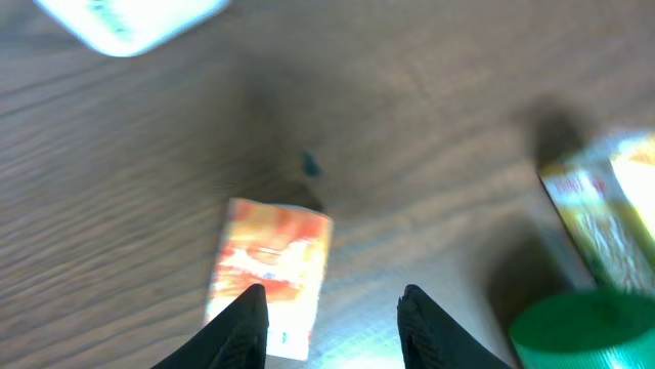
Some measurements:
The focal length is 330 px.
Estimate depth: point (31, 116). (Unit: inches)
About 8.1 inches.
At what distance from the camera does point (631, 340) appear in inches?
About 5.1 inches.
Need depth of point (631, 26) from the camera. (Unit: inches)
About 8.5 inches.
Distance from point (627, 23) to point (631, 340) in inches?
About 8.0 inches.
Say whether point (63, 81) is located less than 18 inches from the camera that shot this. Write 1 for yes and 0 for no.
1
Estimate the camera's range to point (30, 254). (Unit: inches)
About 7.7 inches.
At what distance from the camera does point (627, 23) appear in inches?
About 8.5 inches.
I'd like the distance from the camera to point (451, 46). (Unit: inches)
About 8.4 inches.
